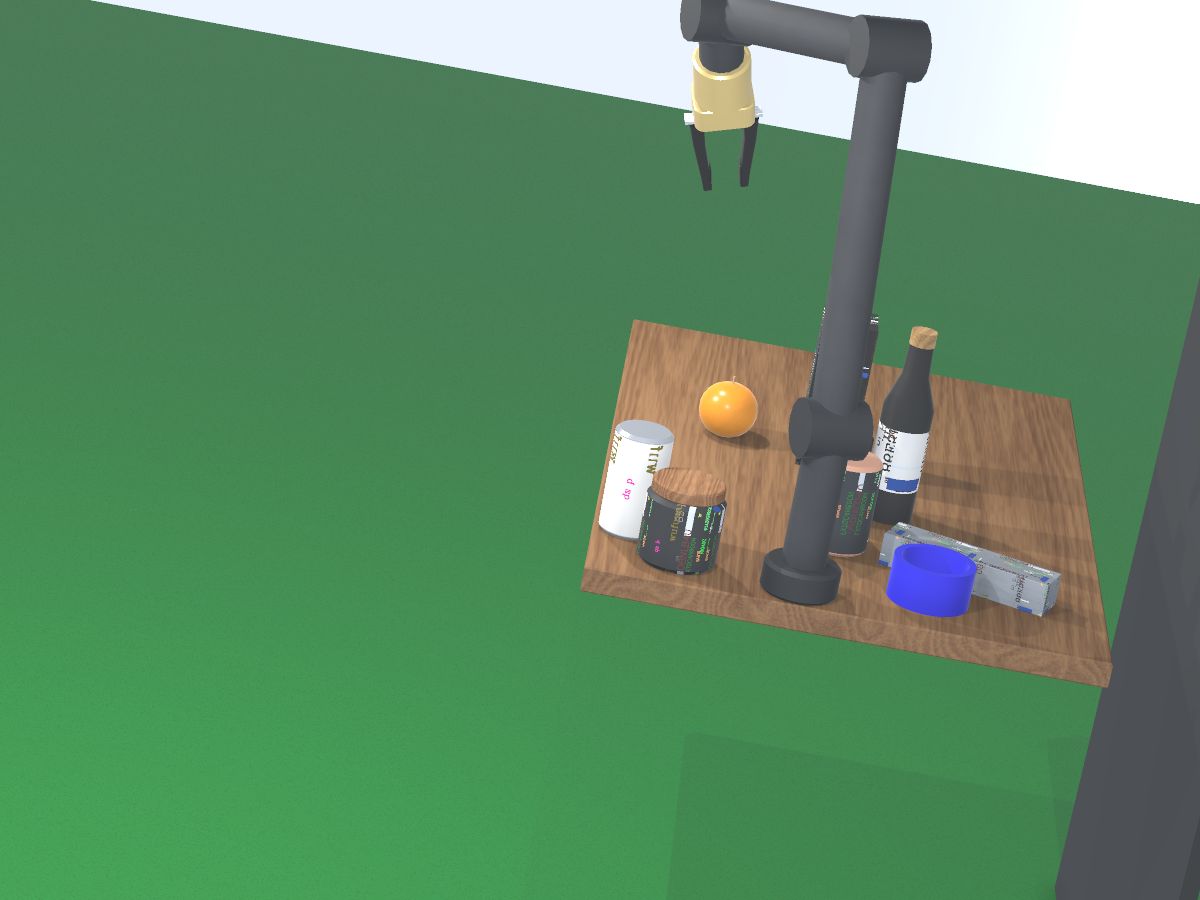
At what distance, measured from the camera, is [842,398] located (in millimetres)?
3959

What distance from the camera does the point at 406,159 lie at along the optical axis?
7.923 metres

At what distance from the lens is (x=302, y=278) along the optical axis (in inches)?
277.30

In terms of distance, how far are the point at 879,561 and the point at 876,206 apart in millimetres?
466

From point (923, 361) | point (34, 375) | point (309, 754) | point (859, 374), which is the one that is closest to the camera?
point (859, 374)

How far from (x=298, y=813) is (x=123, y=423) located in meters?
1.405

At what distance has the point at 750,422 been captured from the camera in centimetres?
446.6

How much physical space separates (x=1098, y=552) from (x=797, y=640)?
826 mm

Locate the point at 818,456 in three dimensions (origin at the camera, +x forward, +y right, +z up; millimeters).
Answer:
(3974, 235, -7)

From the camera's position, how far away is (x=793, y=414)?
4000mm

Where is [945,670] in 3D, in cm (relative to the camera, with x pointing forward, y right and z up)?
(576.8, 54.0, -34.4)

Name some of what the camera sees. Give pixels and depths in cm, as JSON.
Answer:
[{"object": "jar", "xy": [682, 521], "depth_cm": 401.6}, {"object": "bottle", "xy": [905, 431], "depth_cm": 426.0}]

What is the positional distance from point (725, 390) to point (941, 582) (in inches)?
20.50

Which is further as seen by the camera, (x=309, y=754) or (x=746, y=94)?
(x=309, y=754)

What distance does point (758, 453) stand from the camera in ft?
14.610

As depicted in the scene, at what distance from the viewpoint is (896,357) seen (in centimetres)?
721.3

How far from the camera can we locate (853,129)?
3.910 meters

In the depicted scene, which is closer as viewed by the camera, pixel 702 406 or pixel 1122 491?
pixel 702 406
